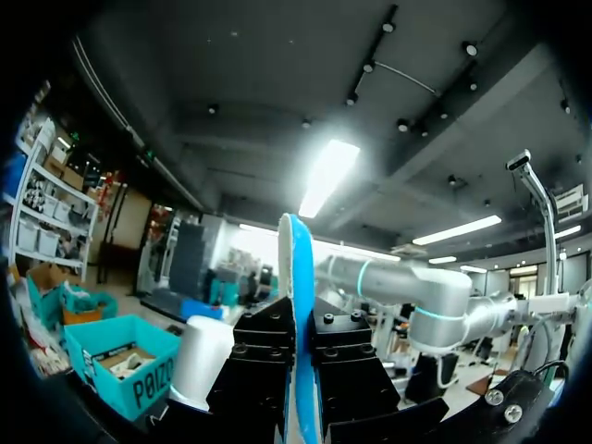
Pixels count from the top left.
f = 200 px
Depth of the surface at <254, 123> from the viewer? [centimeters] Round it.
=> 225 centimeters
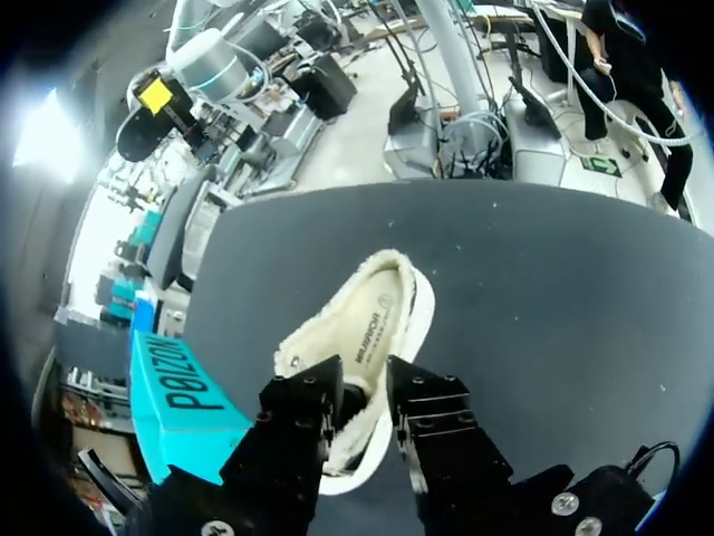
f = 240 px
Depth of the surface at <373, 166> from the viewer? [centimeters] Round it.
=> 136 centimeters
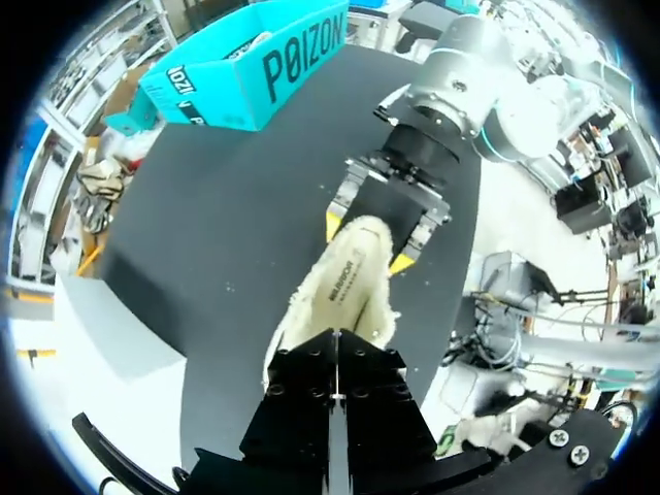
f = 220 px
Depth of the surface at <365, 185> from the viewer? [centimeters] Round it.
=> 31 centimeters
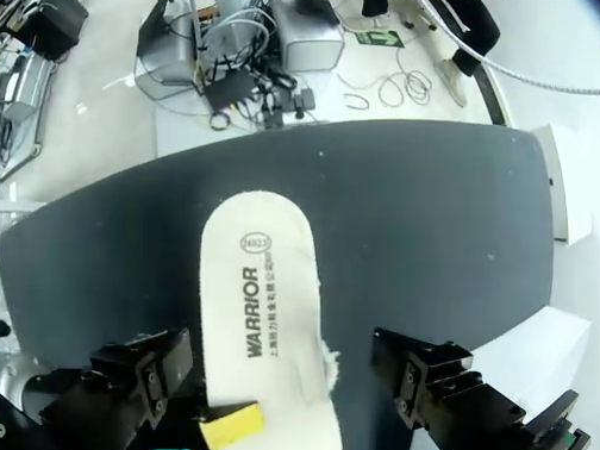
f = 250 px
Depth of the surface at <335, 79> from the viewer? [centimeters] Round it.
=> 97 centimeters
